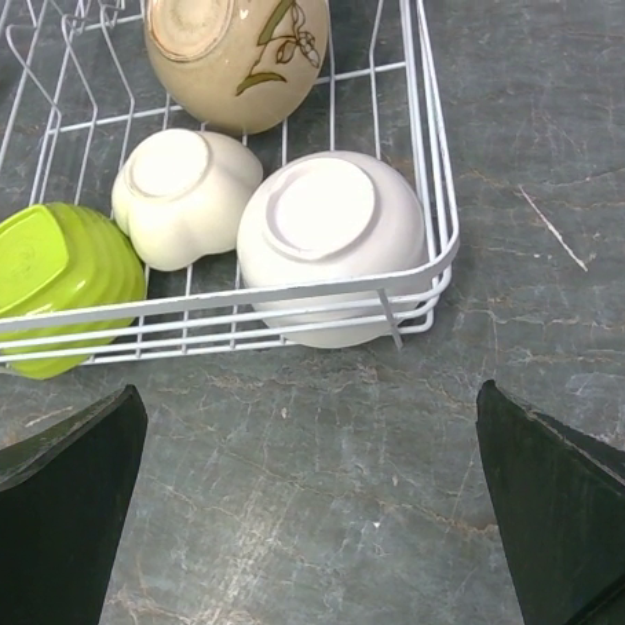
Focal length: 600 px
Operator: If the image were cropped to keep only x < width / 2, would the part of the lime green bowl at (53, 262) be cut out?
Robot: no
Operator: Pushing the lime green bowl at (53, 262) leftward: does that bring it nearer the image centre?
Robot: no
